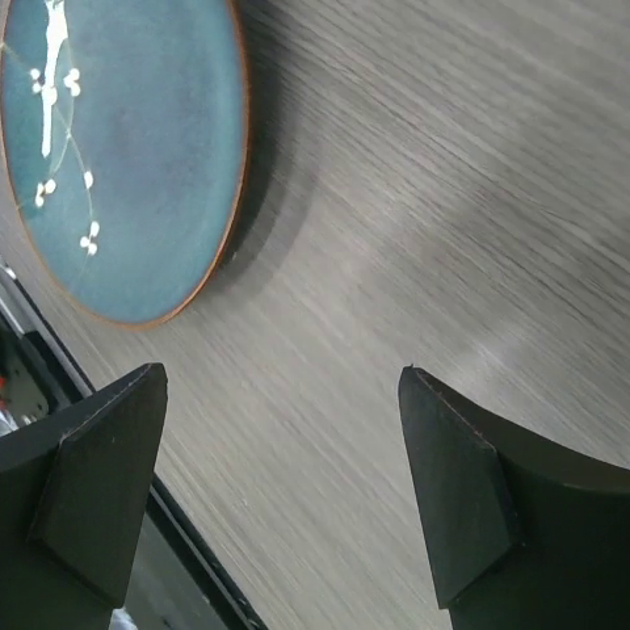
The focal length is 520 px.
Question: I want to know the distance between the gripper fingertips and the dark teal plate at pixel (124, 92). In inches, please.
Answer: 8.8

